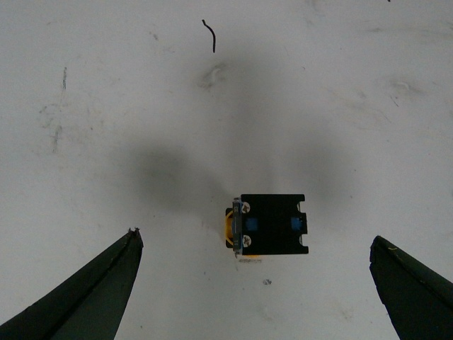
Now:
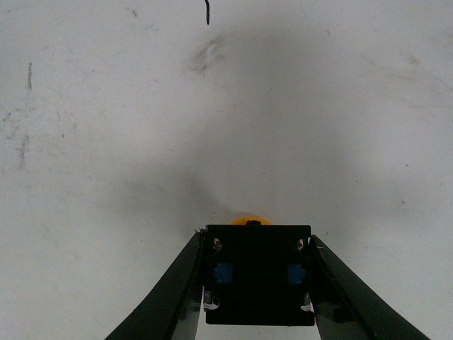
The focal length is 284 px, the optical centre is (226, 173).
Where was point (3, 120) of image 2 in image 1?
[40, 111]
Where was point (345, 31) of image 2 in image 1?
[315, 69]
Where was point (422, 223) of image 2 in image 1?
[363, 212]
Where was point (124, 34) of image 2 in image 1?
[146, 52]
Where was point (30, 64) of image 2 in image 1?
[65, 68]
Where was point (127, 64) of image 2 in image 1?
[148, 77]
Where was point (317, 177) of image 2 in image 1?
[291, 174]
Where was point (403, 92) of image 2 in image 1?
[355, 117]
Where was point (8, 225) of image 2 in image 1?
[40, 198]
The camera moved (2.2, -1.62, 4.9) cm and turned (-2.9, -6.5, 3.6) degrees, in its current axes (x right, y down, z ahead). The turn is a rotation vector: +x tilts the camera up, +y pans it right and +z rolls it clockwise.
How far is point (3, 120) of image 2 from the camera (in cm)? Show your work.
Same point in image 1: (40, 111)
Lens distortion: small
Corrected for the turn = (40, 111) rotated by (2.9, 6.5, -3.6) degrees = (78, 111)
Disparity in x = 78 − 3 = 75 px
Pixels from centre = 78 − 226 = -148 px
Depth = (focal length × move right − pixels from centre × move ahead) ÷ disparity = (284 × 2.2 − (-148) × 4.9) ÷ 75 = (624.8 − (-725.2)) ÷ 75 = 1350 ÷ 75 = 18.0 cm
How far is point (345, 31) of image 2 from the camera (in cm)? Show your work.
Same point in image 1: (315, 69)
Lens distortion: small
Corrected for the turn = (315, 69) rotated by (2.9, 6.5, -3.6) degrees = (346, 41)
Disparity in y = 41 − 31 = 10 px
Pixels from centre = 41 − 173 = -132 px
Depth = (focal length × move down − pixels from centre × move ahead) ÷ disparity = (284 × (-1.62) − (-132) × 4.9) ÷ 10 = (-460.08 − (-646.8)) ÷ 10 = 186.72 ÷ 10 = 18.7 cm
